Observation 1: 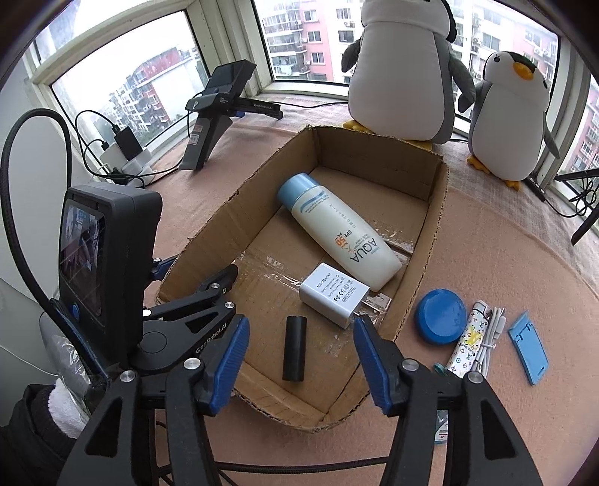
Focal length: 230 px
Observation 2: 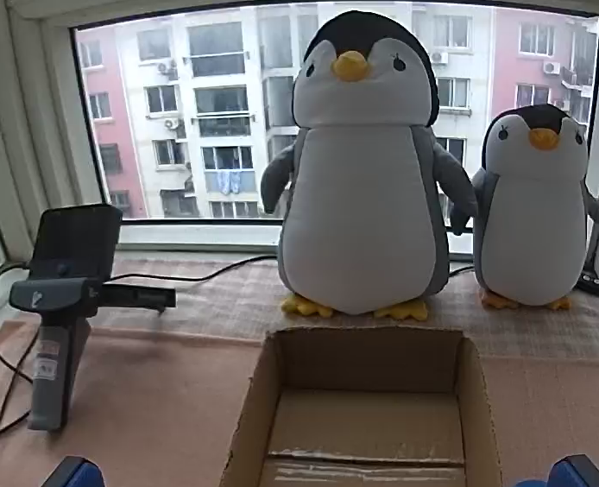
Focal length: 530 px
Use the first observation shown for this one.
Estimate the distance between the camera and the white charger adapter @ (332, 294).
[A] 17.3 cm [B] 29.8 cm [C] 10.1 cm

A

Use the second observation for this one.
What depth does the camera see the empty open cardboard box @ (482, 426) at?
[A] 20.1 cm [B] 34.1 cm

B

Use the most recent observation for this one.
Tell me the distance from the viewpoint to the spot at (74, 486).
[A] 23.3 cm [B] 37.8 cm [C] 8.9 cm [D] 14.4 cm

C

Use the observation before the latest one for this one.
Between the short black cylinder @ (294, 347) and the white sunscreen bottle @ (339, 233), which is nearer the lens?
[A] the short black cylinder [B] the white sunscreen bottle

A

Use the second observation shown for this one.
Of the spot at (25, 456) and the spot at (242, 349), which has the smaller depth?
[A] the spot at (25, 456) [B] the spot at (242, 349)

A

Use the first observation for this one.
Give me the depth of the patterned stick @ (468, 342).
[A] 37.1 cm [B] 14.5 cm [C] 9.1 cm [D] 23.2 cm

B

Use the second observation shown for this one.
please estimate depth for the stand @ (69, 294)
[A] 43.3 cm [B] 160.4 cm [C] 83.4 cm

A

